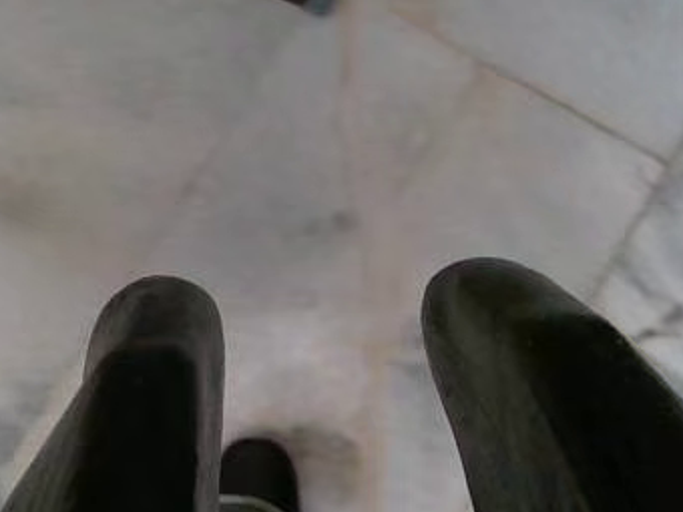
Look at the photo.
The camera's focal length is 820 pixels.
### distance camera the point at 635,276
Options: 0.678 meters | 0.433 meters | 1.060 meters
0.678 meters

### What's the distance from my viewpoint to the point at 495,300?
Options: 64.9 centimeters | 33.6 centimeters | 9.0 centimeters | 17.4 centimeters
9.0 centimeters

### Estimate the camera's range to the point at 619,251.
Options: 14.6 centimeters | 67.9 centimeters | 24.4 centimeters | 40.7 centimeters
67.9 centimeters

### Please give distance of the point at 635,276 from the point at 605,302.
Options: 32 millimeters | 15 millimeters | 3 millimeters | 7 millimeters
32 millimeters

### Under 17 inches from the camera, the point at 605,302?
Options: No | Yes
No

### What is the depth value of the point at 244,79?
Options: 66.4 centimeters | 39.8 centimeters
66.4 centimeters

